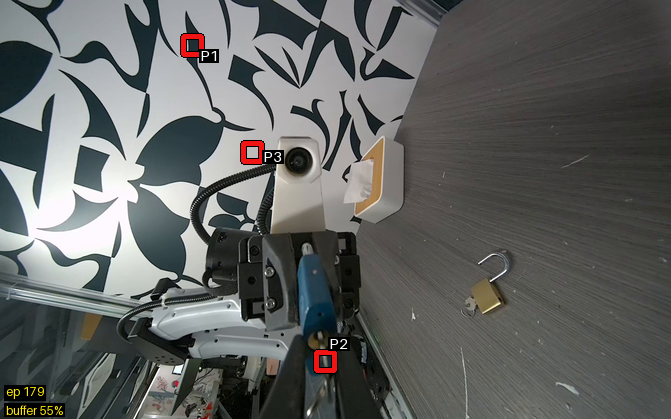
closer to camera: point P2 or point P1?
point P2
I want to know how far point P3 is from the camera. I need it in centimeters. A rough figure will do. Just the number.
65
